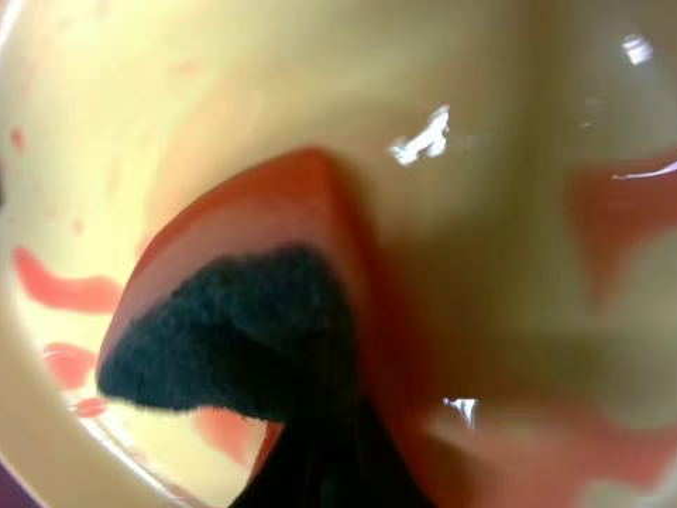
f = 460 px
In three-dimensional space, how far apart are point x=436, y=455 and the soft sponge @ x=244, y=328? 2.0 inches
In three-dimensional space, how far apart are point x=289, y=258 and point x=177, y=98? 1.5 inches
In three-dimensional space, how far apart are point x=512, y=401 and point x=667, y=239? 1.6 inches
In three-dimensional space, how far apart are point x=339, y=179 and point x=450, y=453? 2.5 inches
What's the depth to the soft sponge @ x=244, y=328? 3.5 inches
